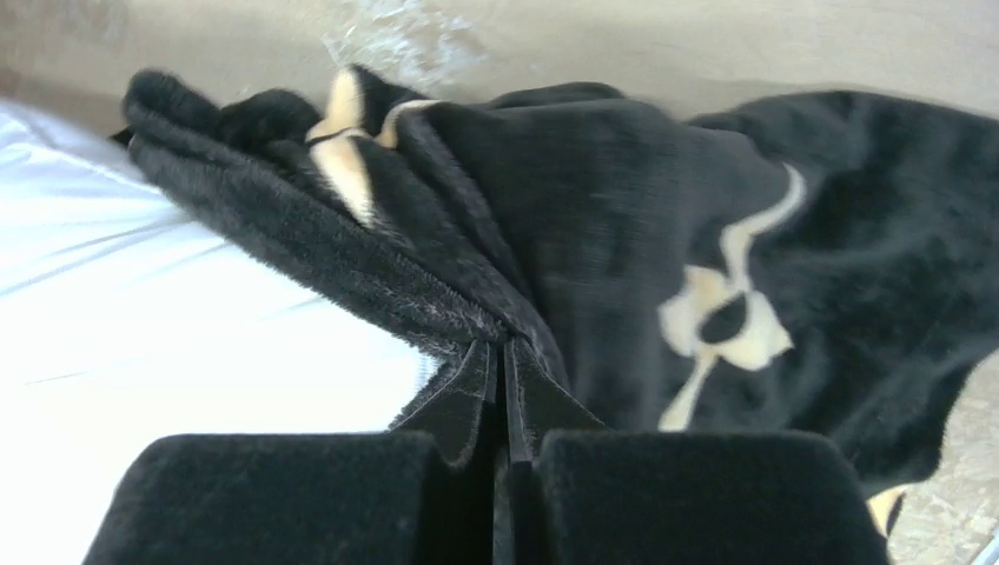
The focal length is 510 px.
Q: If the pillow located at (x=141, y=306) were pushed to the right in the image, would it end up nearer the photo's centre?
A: Yes
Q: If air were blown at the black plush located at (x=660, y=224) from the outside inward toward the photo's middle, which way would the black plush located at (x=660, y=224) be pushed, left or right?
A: Left
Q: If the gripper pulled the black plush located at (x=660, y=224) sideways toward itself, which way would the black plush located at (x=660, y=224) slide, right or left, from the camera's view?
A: Left
